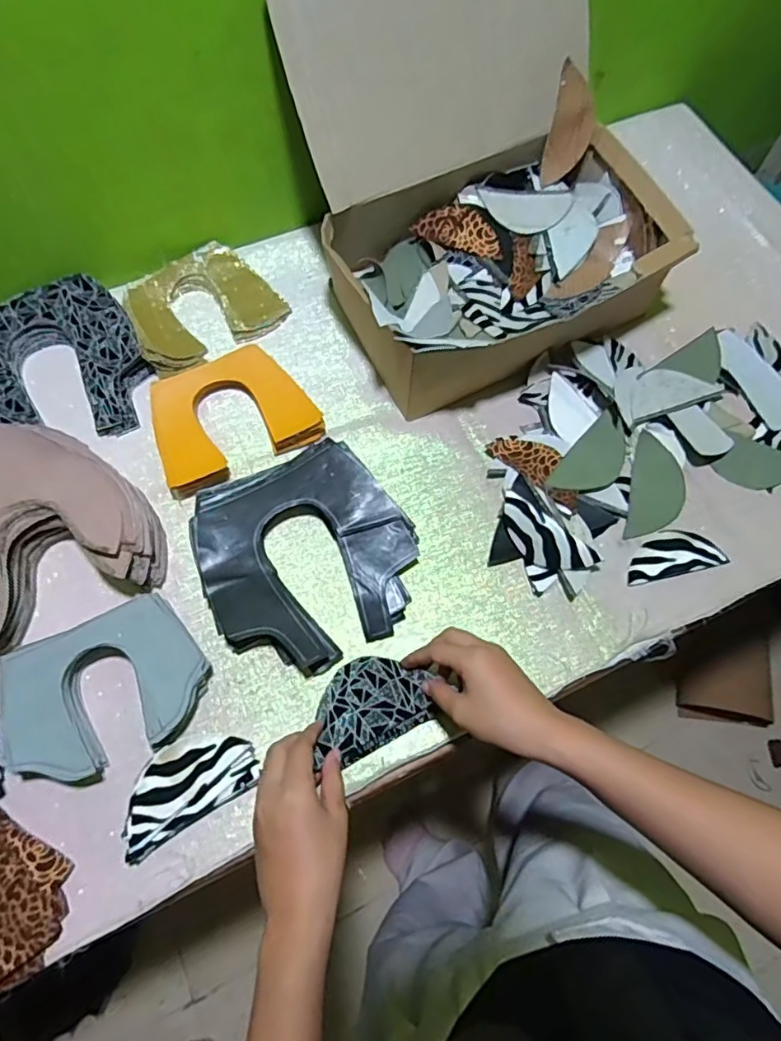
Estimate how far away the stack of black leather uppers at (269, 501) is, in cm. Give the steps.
Edges: (209, 606), (410, 520)
Real size ~ 20.2 cm
Size in pixels = sqrt((410 - 209)**2 + (606 - 520)**2) = 219 px
Focal length ~ 570 px
Depth = focal length * real size / size in pixels = 570 * 20.2 / 219 = 52.6 cm
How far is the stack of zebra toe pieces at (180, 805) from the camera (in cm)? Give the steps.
Edges: (122, 835), (254, 746)
Real size ~ 12.9 cm
Size in pixels = sqrt((254 - 122)**2 + (835 - 746)**2) = 159 px
Depth = focal length * real size / size in pixels = 570 * 12.9 / 159 = 46.2 cm
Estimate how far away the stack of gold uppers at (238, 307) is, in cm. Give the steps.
Edges: (146, 359), (279, 294)
Real size ~ 16.5 cm
Size in pixels = sqrt((279 - 146)**2 + (359 - 294)**2) = 148 px
Depth = focal length * real size / size in pixels = 570 * 16.5 / 148 = 63.5 cm
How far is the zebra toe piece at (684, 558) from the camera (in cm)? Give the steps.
Edges: (627, 582), (728, 557)
Real size ~ 10.1 cm
Size in pixels = sqrt((728 - 627)**2 + (582 - 557)**2) = 104 px
Depth = focal length * real size / size in pixels = 570 * 10.1 / 104 = 55.4 cm
